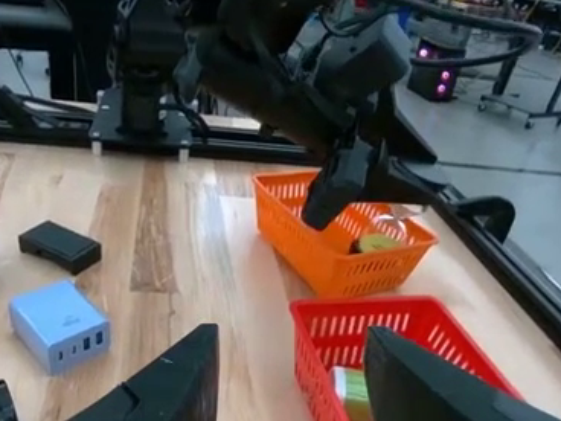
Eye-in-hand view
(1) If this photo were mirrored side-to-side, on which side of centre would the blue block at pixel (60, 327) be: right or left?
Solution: right
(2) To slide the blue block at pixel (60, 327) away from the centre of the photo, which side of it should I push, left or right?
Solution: right
